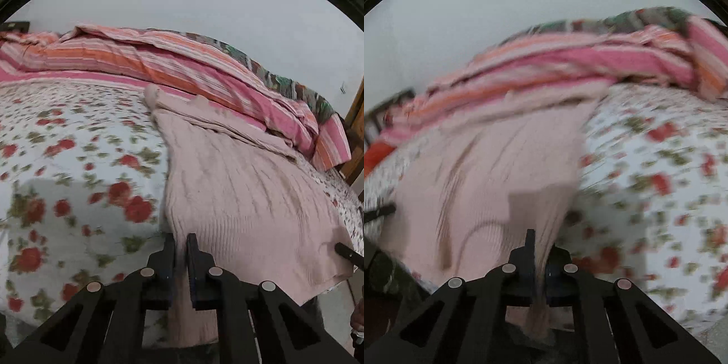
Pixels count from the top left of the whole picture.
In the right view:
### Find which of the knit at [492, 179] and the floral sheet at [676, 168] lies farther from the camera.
the knit

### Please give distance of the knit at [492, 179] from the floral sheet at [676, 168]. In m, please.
0.166m

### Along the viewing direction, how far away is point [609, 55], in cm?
37.3cm

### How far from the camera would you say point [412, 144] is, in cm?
49.5cm

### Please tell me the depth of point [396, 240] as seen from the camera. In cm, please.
16.4cm

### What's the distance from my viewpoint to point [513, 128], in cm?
22.9cm

